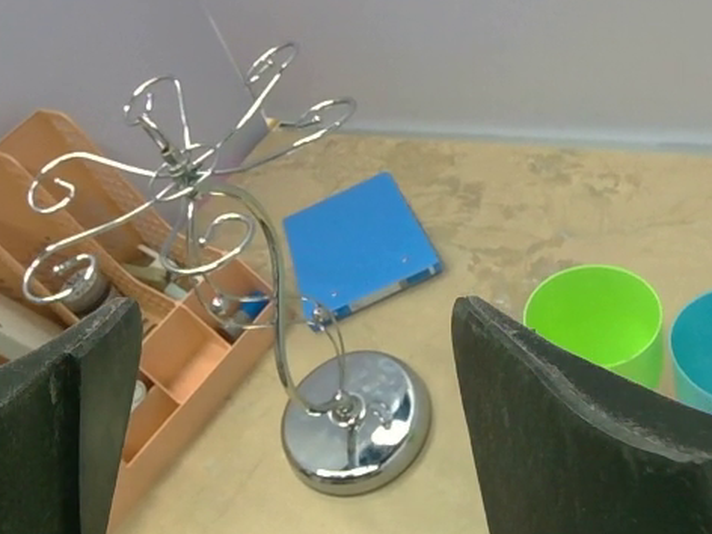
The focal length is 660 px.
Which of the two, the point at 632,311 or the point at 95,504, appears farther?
the point at 632,311

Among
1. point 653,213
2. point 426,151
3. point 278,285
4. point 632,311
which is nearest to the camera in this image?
point 632,311

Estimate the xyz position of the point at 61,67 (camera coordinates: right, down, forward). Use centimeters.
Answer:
(-39.5, -26.7, 83.5)

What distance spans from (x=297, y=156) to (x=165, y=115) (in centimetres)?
21.4

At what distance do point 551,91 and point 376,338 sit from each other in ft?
1.200

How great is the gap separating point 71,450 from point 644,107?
0.769 meters

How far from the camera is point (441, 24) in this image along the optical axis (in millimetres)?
798

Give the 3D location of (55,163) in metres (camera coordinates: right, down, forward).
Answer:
(-0.373, -0.128, 0.777)

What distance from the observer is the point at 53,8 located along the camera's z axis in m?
0.813

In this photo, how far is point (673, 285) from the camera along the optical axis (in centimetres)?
62.1

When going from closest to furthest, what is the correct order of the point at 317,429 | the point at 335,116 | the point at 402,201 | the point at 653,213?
the point at 317,429, the point at 653,213, the point at 402,201, the point at 335,116

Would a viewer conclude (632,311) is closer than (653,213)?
Yes

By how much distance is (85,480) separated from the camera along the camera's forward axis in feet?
0.352

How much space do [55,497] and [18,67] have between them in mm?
848

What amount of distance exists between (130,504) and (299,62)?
25.69 inches

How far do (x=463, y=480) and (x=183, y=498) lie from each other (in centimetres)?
28.1

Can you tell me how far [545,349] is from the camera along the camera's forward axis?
11.2 centimetres

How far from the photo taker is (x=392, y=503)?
57.1cm

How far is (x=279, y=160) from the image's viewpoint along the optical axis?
1.026 meters

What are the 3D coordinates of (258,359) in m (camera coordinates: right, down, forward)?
(-0.111, 0.104, 0.739)

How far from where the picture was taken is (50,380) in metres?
0.094

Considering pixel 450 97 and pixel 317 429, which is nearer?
pixel 317 429

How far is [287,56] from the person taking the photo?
974mm
